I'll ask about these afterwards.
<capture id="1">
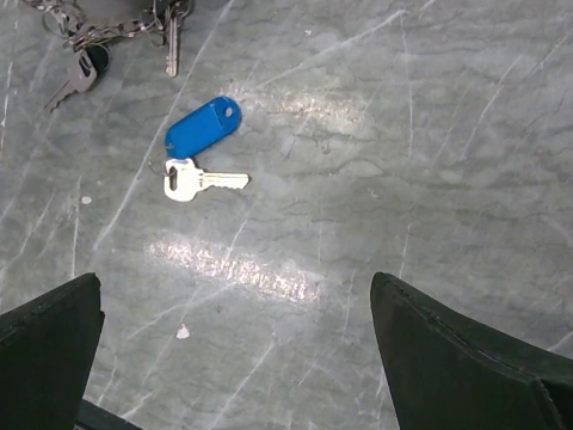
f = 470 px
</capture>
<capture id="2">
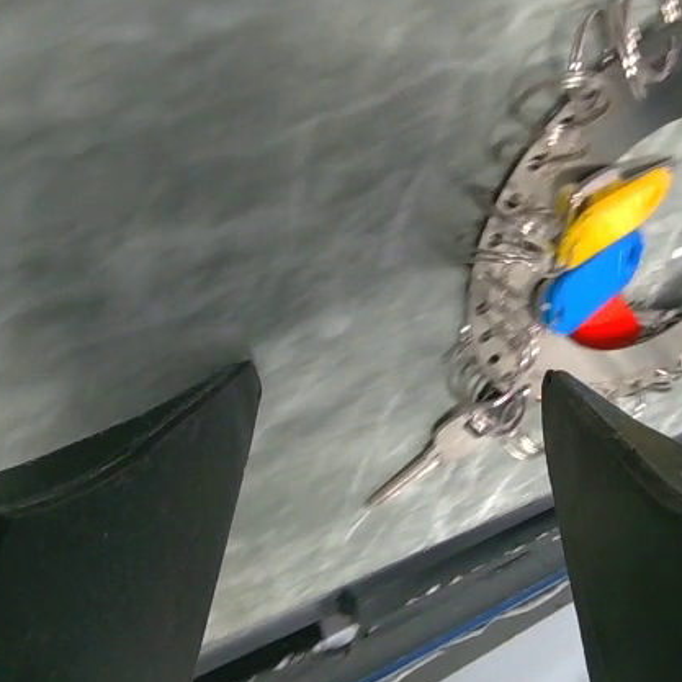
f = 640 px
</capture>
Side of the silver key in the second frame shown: right.
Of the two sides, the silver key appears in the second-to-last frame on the left.
